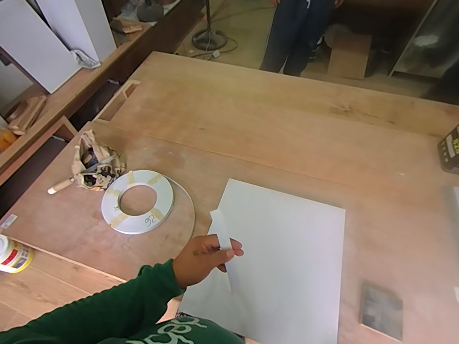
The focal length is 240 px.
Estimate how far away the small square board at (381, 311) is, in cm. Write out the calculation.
Opposite edges: (364, 281), (402, 340)
Real span: about 21.3 cm
Span in pixels = sqrt((402 - 364)^2 + (340 - 281)^2) = 70 px
Depth = focal length * real span / span in pixels = 240 * 21.3 / 70 = 73.0 cm
